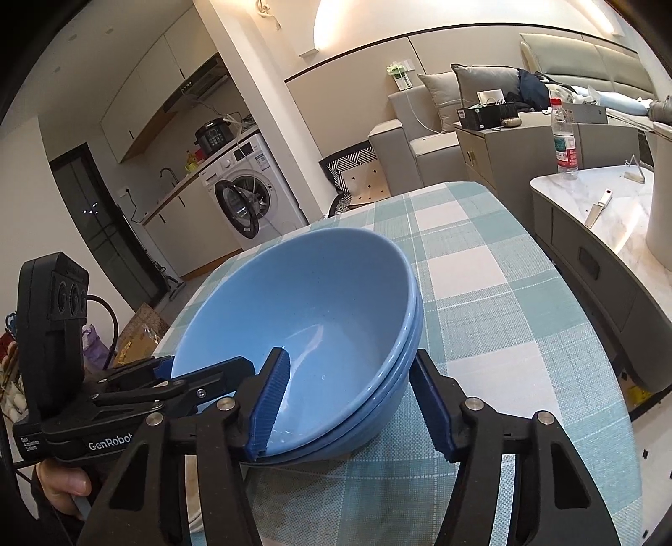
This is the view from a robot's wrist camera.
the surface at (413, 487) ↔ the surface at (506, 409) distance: 79 mm
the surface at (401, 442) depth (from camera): 151 mm
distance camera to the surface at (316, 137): 1834 mm
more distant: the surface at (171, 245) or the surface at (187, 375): the surface at (171, 245)
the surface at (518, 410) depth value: 129 mm
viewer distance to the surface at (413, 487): 122 mm
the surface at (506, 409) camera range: 135 mm
